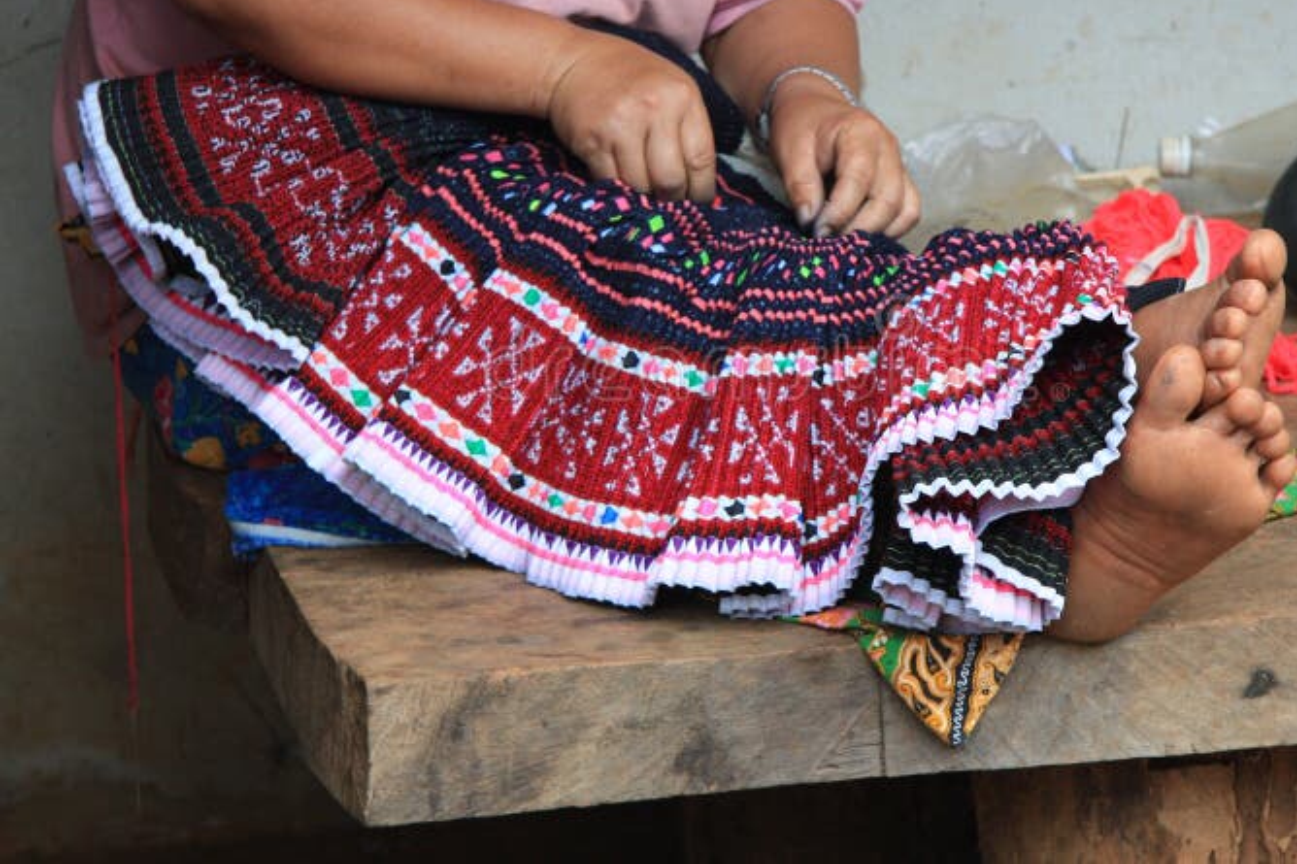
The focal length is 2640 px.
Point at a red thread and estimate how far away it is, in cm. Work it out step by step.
Pixel: (125, 529)
Opposite edges: (117, 346), (133, 715)
Span in pixels = √((133 - 117)² + (715 - 346)²) = 369 px
Real span ≈ 23.3 cm
Depth = focal length × real span / span in pixels = 2640 × 23.3 / 369 = 166.7 cm
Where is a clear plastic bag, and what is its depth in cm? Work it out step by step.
Pixel: (1000, 177)
Opposite edges: (907, 169), (1150, 177)
Span in pixels = √((1150 - 907)² + (177 - 169)²) = 243 px
Real span ≈ 21.2 cm
Depth = focal length × real span / span in pixels = 2640 × 21.2 / 243 = 230.3 cm
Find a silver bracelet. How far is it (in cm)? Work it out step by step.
Pixel: (779, 82)
Opposite edges: (756, 121), (835, 74)
Span in pixels = √((835 - 756)² + (121 - 74)²) = 92 px
Real span ≈ 6.3 cm
Depth = focal length × real span / span in pixels = 2640 × 6.3 / 92 = 180.8 cm
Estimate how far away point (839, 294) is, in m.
1.503
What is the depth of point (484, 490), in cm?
147.6
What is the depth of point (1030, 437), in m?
1.405
